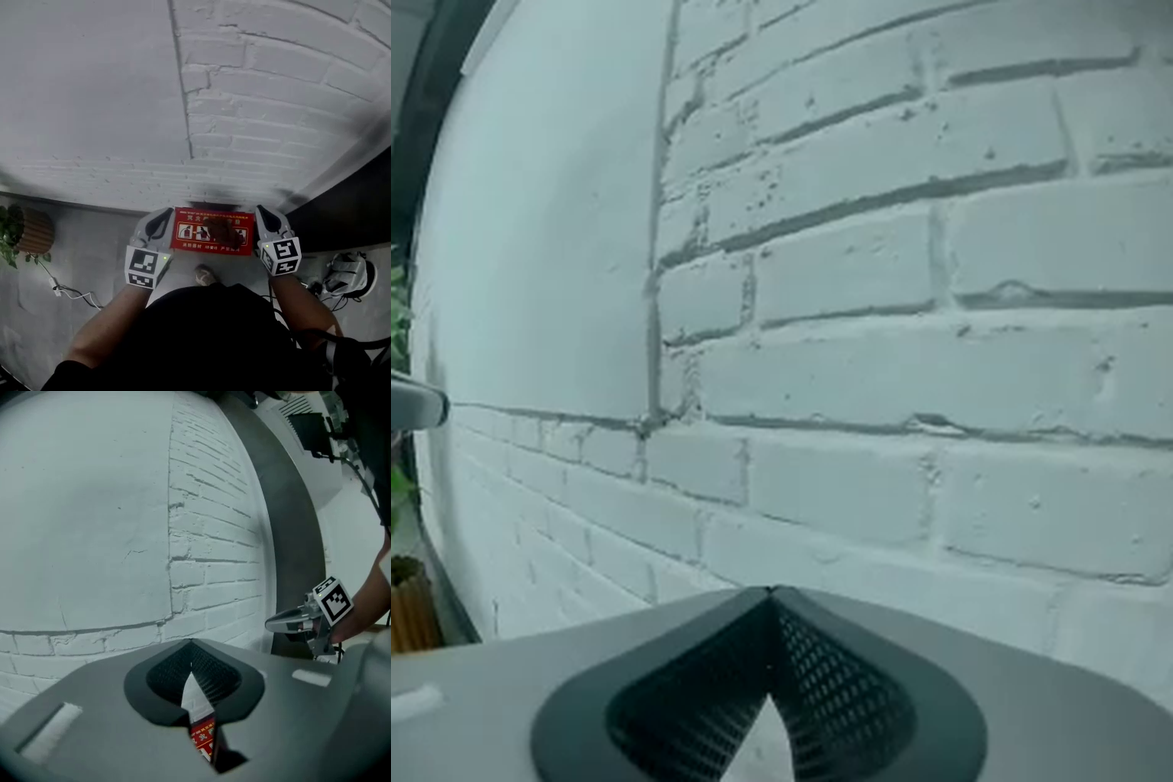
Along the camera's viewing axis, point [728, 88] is 0.252 metres out.
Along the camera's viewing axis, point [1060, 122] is 0.140 metres out.
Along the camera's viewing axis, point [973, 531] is 0.168 metres out.
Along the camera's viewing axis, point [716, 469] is 0.262 metres out.
